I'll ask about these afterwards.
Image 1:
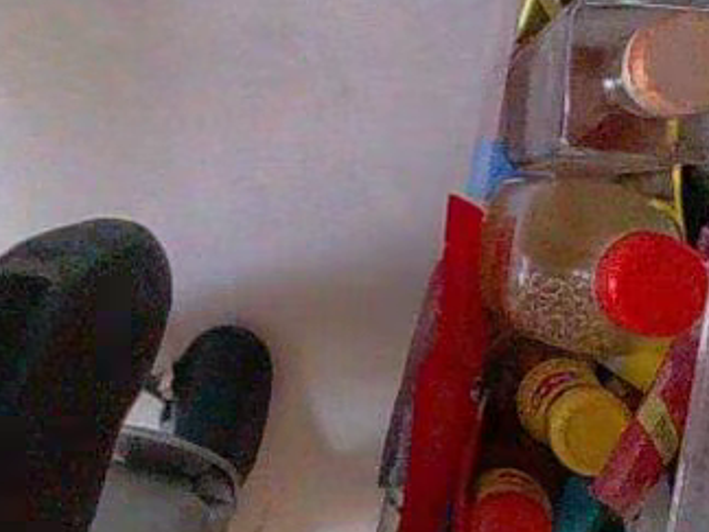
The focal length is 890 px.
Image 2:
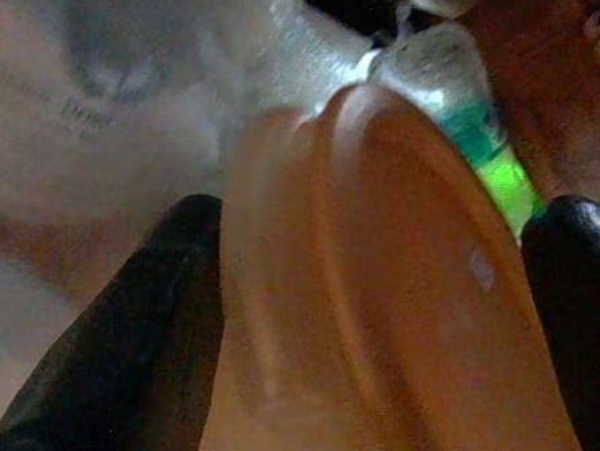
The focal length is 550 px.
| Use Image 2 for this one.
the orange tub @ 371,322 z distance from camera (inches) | 3.0 |
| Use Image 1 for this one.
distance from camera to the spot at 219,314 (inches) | 25.7 |
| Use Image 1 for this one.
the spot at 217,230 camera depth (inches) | 25.1 |
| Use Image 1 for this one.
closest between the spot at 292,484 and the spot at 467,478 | spot at 467,478 |
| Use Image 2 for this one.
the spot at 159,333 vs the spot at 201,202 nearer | spot at 159,333 |
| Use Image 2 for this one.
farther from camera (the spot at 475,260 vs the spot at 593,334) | spot at 475,260 |
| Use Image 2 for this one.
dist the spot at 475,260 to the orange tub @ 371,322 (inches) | 2.6 |
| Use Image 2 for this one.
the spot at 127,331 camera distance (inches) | 2.5 |
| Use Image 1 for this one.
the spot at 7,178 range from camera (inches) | 24.7 |
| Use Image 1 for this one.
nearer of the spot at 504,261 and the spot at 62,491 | spot at 62,491 |
